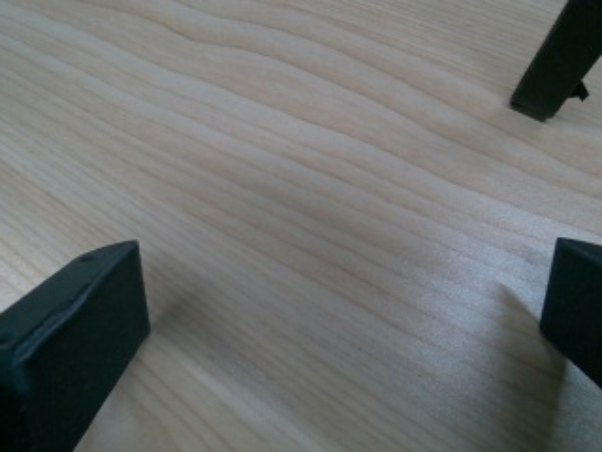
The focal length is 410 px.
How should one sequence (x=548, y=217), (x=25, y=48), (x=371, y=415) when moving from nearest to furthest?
(x=371, y=415)
(x=548, y=217)
(x=25, y=48)

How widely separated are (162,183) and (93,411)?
0.06 metres

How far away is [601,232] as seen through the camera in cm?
10.5

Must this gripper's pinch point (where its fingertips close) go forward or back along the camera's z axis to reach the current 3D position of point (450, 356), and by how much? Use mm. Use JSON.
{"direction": "back", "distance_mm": 21}

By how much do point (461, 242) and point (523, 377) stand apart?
0.03 m

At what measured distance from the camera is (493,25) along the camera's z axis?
14.2 cm

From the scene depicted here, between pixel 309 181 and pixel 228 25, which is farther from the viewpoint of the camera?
pixel 228 25

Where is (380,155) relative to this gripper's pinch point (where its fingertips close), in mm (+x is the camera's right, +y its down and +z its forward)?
(13, -27, 4)

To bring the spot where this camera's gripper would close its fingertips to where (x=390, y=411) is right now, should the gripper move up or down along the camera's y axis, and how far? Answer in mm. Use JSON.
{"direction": "down", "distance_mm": 33}

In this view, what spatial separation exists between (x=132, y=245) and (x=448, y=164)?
0.09 metres

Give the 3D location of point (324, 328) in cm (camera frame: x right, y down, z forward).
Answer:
(0.5, 2.4, 9.4)

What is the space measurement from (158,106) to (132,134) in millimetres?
13

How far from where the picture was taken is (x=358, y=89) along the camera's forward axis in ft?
0.42

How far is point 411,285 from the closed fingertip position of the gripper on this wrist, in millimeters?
23

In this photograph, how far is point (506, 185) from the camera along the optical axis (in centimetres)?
11.2

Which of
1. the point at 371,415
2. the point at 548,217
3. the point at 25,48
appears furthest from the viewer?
the point at 25,48

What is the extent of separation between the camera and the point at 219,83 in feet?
0.42

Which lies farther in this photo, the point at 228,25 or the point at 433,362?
the point at 228,25

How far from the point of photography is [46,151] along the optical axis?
0.12 m

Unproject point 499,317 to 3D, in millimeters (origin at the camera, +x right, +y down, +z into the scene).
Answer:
(46, 21, 95)

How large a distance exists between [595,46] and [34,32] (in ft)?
0.56

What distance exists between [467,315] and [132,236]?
0.279 feet

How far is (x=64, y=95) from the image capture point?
0.418ft

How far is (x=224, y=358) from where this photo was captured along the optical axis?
9.1 cm

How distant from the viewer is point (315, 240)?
0.342 ft

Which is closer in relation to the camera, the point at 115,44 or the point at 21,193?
the point at 21,193

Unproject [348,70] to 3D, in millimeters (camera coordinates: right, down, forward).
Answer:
(16, -50, 132)
